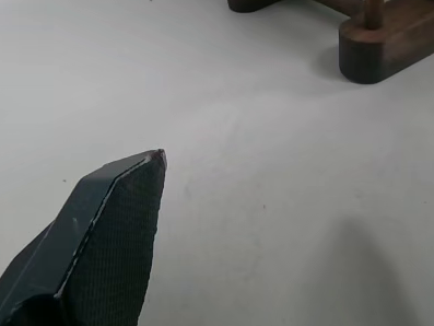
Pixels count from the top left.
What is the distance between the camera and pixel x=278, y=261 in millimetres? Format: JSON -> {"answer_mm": 121}
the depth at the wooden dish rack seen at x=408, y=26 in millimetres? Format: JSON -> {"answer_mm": 163}
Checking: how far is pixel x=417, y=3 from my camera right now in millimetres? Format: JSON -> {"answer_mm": 174}
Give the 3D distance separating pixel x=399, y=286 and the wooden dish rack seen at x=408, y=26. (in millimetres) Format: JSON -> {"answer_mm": 106}
